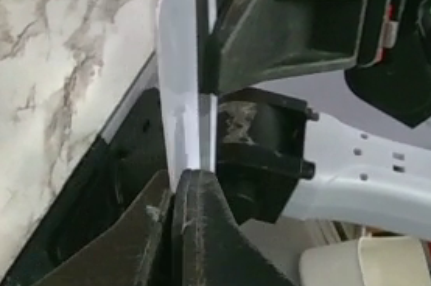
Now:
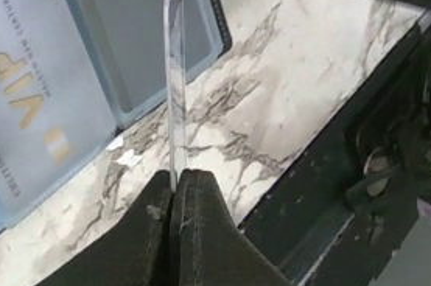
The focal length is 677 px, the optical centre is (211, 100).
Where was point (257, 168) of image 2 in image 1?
out of view
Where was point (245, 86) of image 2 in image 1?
out of view
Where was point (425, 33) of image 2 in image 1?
[111, 142]
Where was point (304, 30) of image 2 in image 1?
out of view
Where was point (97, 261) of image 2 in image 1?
on the gripper
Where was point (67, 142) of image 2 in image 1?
out of view
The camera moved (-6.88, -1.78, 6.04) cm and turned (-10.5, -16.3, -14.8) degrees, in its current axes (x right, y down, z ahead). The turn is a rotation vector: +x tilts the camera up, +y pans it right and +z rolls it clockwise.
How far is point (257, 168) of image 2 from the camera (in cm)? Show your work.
In image 1: out of view, so can't triangulate
Estimated depth ~ 34.2 cm
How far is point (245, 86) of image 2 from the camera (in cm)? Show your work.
In image 1: out of view, so can't triangulate
Estimated depth ~ 32.6 cm
